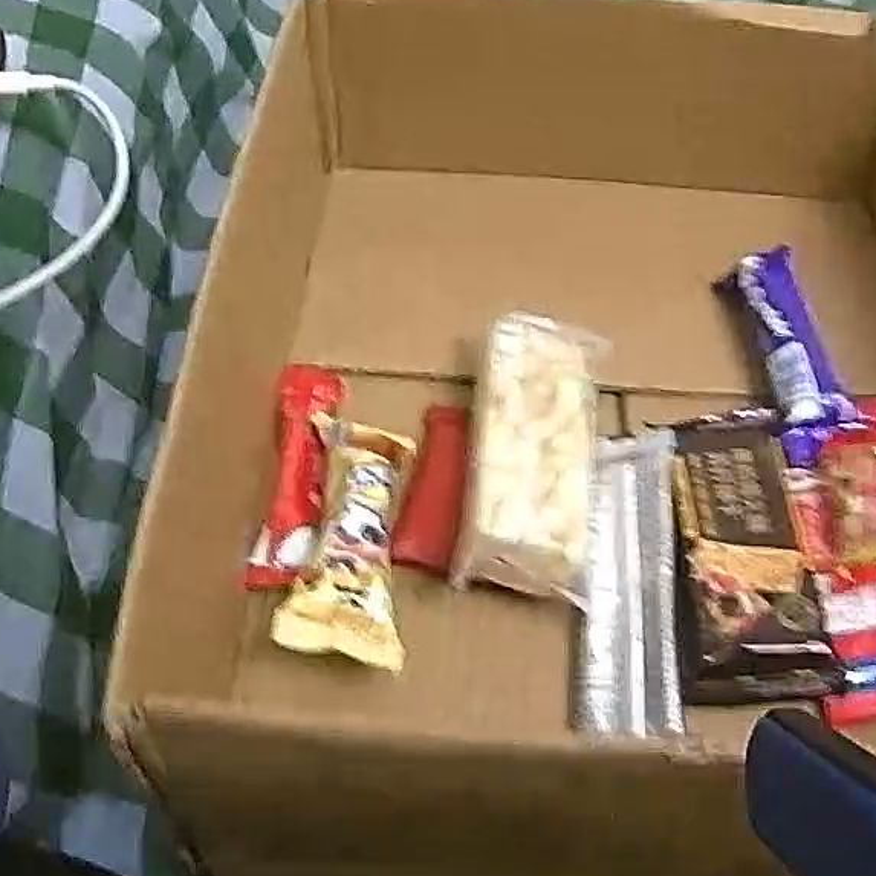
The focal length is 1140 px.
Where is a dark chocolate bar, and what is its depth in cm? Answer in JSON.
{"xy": [743, 566], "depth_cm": 35.8}
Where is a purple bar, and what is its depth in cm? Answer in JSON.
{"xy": [781, 335], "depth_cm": 41.4}
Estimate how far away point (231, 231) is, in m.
0.356
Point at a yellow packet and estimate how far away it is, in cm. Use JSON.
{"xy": [347, 557], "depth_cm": 34.8}
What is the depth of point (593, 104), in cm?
48.1
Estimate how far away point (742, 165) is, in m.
0.493
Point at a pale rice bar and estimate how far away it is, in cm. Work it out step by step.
Pixel: (531, 450)
Edge pixels: (472, 450), (595, 465)
Apparent size = sqrt((595 - 472)^2 + (465 - 450)^2) = 124 px
True size ≈ 4.2 cm
Distance from the camera = focal length * true size / apparent size = 1140 * 4.2 / 124 = 38.6 cm
